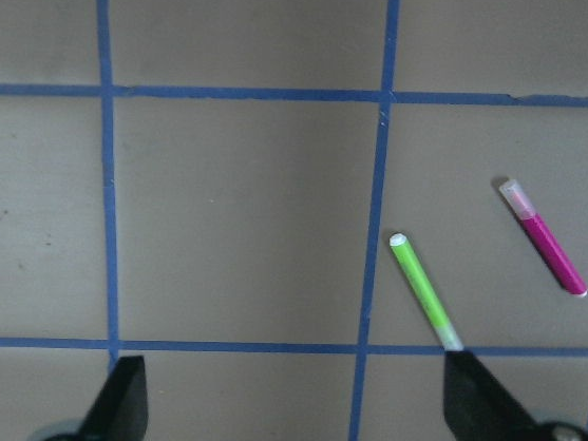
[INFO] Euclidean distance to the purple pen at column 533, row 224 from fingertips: 36 centimeters
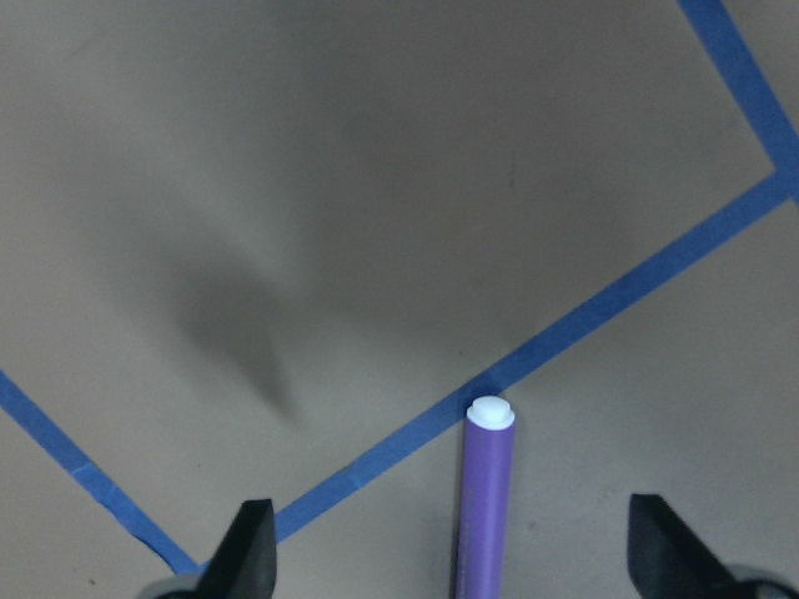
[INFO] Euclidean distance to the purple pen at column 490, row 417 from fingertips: 3 centimeters
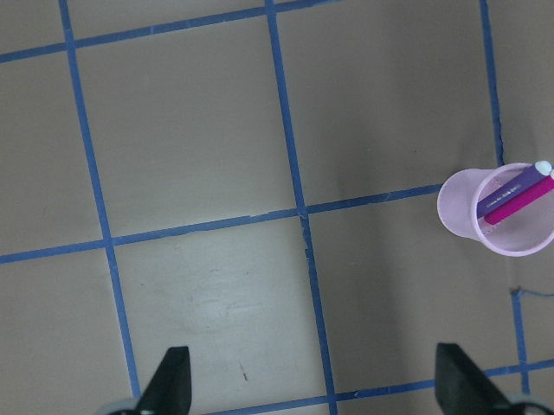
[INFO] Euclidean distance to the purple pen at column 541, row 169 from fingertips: 33 centimeters
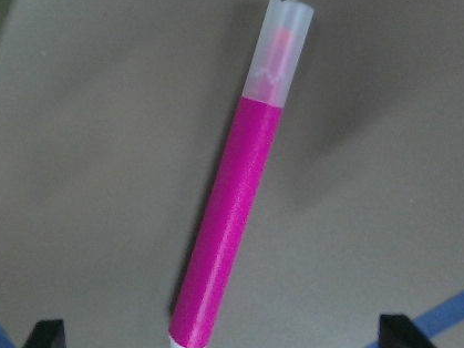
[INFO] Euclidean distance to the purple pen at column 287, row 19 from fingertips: 10 centimeters
